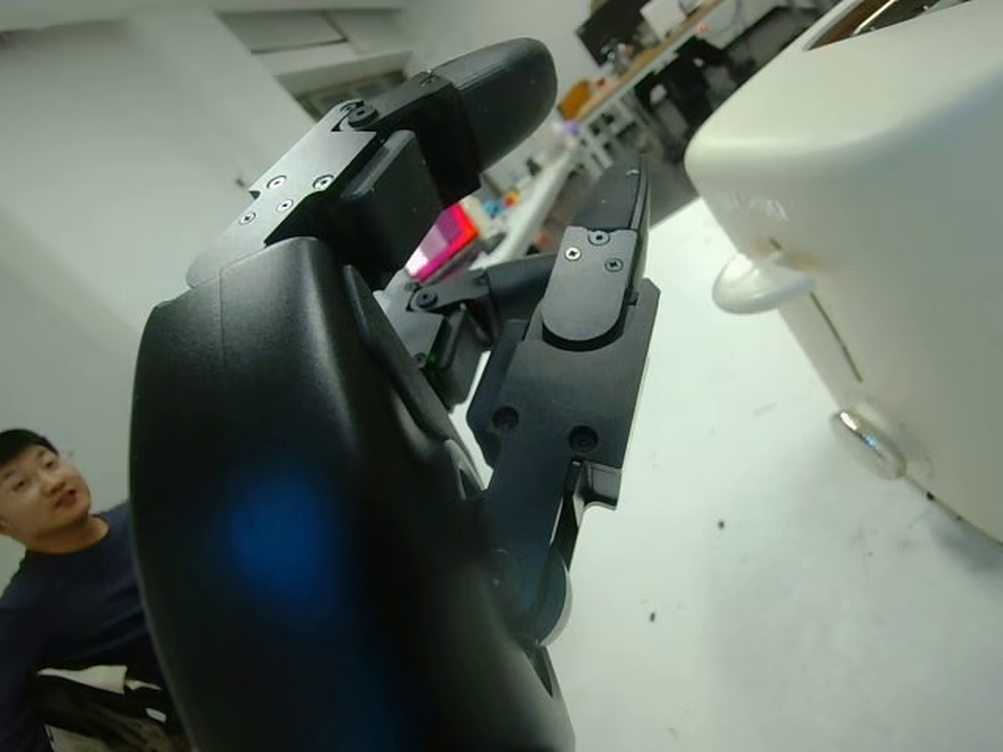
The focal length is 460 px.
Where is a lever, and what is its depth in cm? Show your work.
Location: (770, 285)
Endpoints: (713, 284), (813, 280)
Size in pixels = √((813 − 713)² + (284 − 280)²) = 100 px
Actual size ≈ 3.1 cm
Depth = focal length × actual size / size in pixels = 460 × 3.1 / 100 = 14.3 cm
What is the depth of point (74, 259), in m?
1.77
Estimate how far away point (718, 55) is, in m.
2.82
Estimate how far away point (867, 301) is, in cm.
13.1
